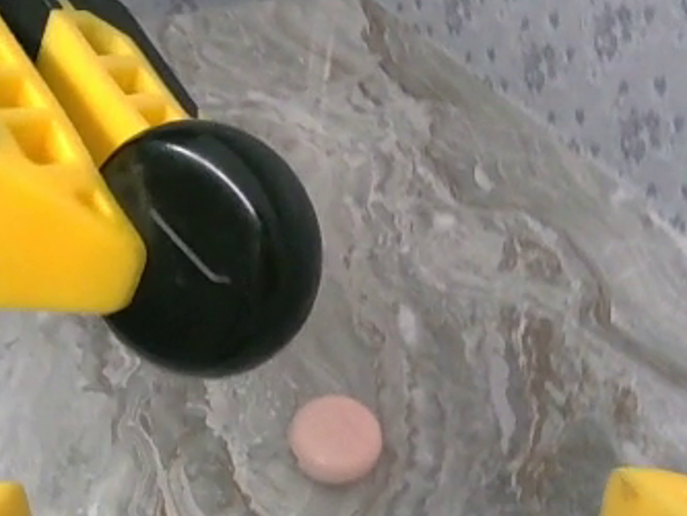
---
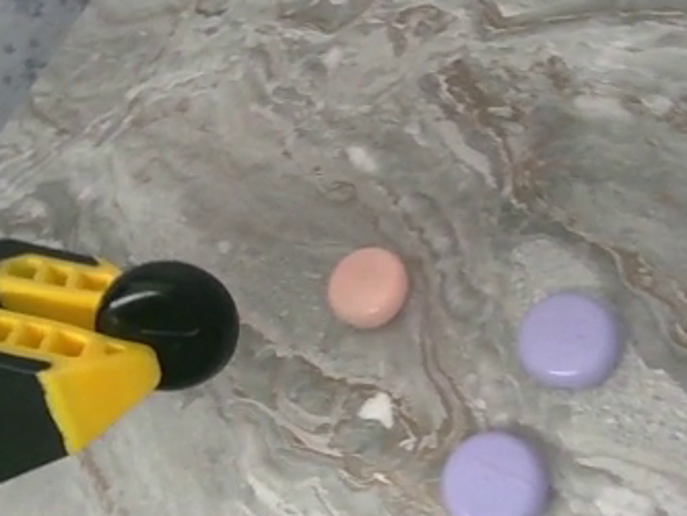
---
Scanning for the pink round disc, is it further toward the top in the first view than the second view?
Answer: no
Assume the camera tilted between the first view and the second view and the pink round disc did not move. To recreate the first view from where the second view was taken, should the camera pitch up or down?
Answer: up
